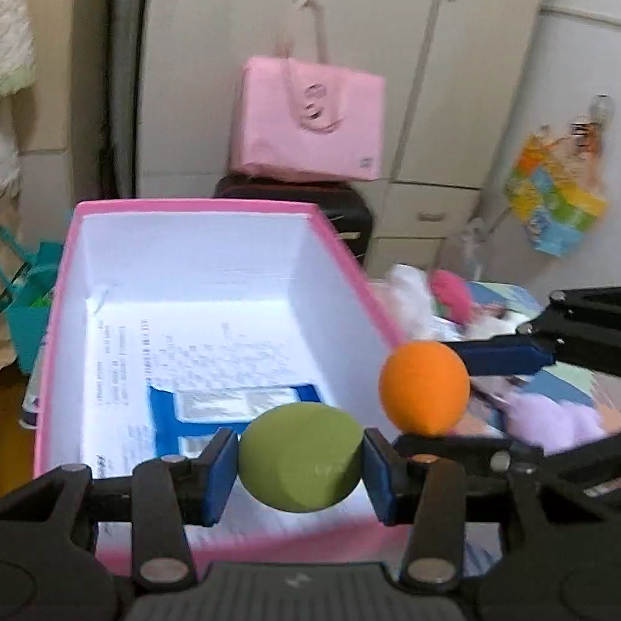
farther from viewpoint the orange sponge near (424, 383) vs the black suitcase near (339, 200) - the black suitcase
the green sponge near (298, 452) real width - 0.038 meters
